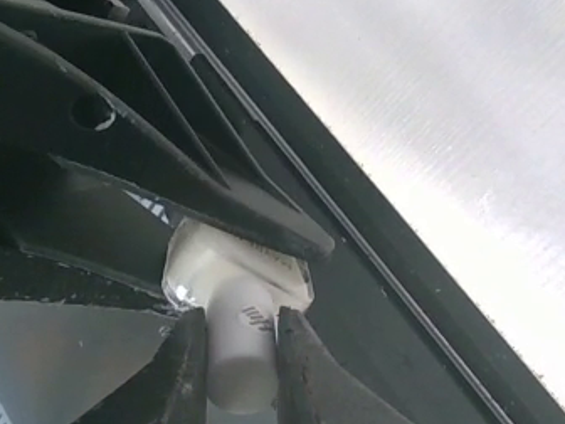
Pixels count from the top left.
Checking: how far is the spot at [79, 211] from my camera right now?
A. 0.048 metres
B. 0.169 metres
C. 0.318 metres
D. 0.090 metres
B
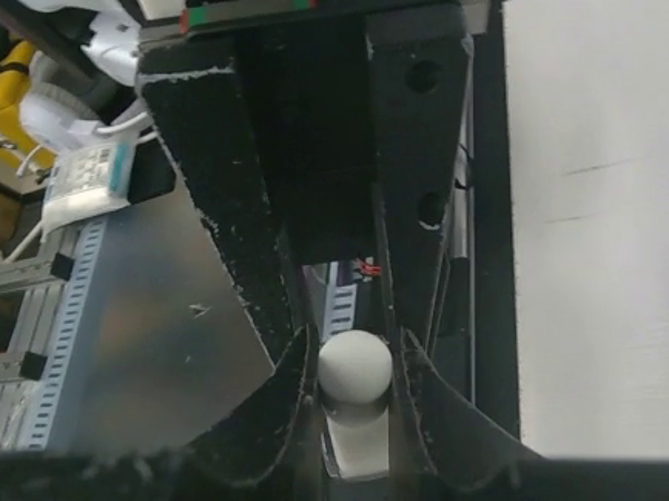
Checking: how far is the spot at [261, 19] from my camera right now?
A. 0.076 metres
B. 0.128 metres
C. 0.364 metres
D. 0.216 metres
B
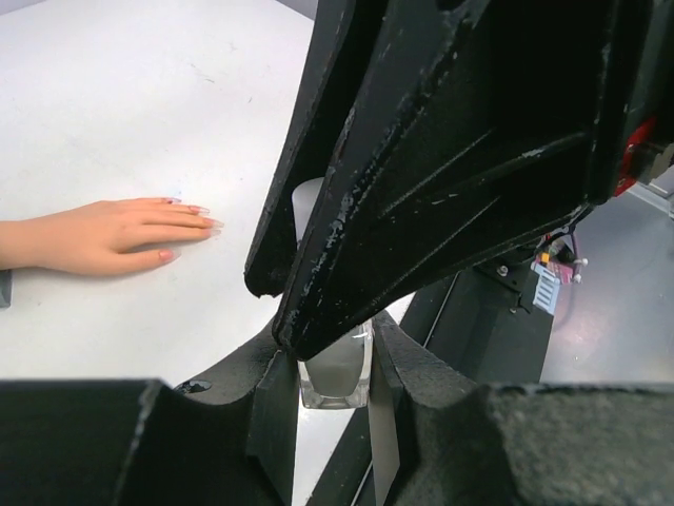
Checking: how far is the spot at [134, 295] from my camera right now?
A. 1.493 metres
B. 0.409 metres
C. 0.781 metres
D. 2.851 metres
B
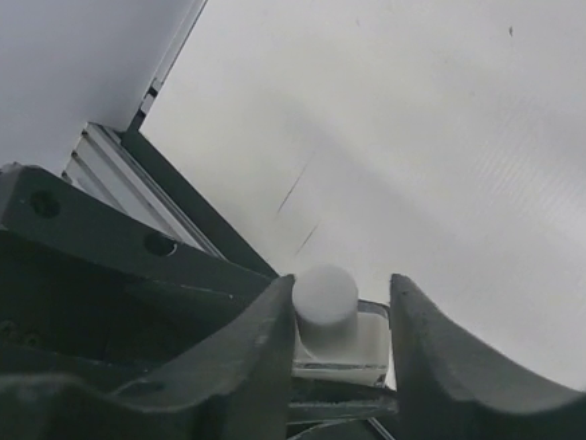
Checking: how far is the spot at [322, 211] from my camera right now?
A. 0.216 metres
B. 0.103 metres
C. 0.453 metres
C
